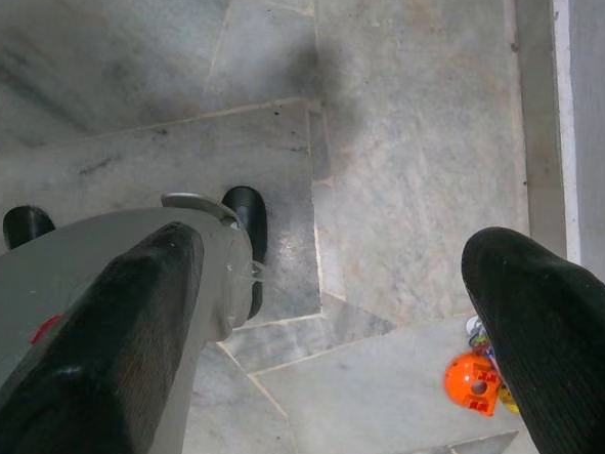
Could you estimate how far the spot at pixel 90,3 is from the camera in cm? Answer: approx. 59.1cm
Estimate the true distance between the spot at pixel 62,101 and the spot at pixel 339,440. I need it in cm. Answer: approx. 67.8cm
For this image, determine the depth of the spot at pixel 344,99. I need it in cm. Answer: approx. 61.5cm
